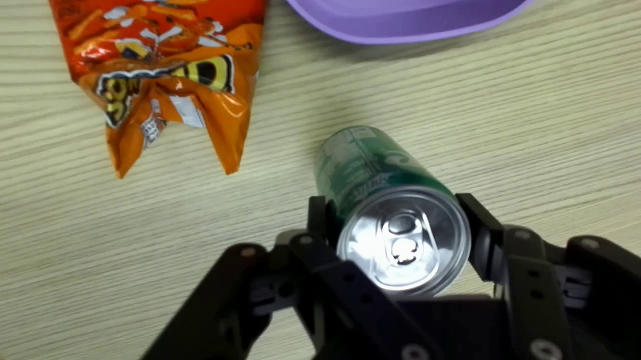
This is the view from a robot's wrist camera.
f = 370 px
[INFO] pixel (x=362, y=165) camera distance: 16.2cm
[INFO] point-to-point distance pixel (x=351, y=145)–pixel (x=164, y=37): 10.9cm
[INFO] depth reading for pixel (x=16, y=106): 21.9cm
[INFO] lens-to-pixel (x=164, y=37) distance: 18.3cm
